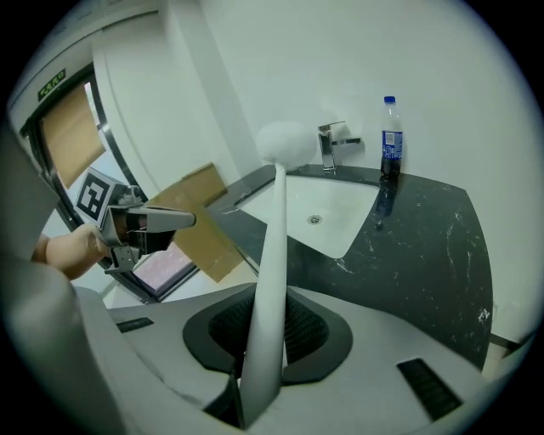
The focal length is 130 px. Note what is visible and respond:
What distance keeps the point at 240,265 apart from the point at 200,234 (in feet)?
2.039

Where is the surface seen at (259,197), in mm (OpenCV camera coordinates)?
(-57, -86, 585)

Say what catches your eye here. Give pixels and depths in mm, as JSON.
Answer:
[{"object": "handle", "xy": [272, 245], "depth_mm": 105}]

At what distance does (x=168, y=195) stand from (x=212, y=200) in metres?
0.557

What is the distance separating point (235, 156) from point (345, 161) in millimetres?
667

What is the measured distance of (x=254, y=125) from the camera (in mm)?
742

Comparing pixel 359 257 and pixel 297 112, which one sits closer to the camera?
pixel 359 257

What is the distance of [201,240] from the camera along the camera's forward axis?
115.0cm

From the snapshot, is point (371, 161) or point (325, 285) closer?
point (325, 285)

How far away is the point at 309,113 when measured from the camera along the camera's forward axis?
0.474 m

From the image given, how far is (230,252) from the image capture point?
139.5 centimetres

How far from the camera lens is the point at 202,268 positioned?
123.7cm

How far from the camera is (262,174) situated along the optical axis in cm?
75.2

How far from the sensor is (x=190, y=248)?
3.638ft

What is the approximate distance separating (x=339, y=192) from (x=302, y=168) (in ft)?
0.930

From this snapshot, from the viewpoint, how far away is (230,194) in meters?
0.646

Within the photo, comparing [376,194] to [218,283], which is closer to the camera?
[376,194]

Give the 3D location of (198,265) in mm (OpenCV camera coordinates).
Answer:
(-774, 520, 1200)
